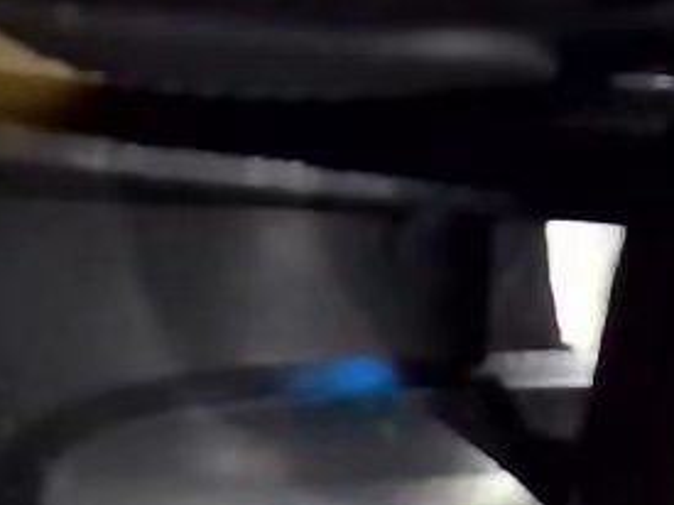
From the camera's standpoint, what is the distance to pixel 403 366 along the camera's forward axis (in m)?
0.091

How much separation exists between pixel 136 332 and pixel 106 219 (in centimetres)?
1.4

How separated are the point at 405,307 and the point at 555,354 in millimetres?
19

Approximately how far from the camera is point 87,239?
8.4cm

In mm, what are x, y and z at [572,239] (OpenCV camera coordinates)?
(28, -2, 87)

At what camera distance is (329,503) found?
0.340ft

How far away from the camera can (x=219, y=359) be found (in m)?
0.092

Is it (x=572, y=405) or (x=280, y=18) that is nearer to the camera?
(x=280, y=18)

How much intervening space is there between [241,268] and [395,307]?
0.019 m

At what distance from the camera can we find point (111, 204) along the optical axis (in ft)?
0.274

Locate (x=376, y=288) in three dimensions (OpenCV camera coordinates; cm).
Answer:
(0.5, 0.4, 8.9)

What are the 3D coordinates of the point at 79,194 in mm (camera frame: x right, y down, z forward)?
(-27, -6, 83)

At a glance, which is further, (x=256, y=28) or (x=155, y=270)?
(x=155, y=270)

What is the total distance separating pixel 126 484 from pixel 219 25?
7.0 centimetres

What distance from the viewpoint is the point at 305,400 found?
3.75 inches

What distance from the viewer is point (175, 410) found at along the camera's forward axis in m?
0.095

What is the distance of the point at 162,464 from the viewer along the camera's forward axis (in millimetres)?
98

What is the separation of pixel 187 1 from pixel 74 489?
0.241 feet

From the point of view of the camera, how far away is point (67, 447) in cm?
9.6

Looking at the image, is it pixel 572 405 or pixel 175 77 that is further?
pixel 572 405
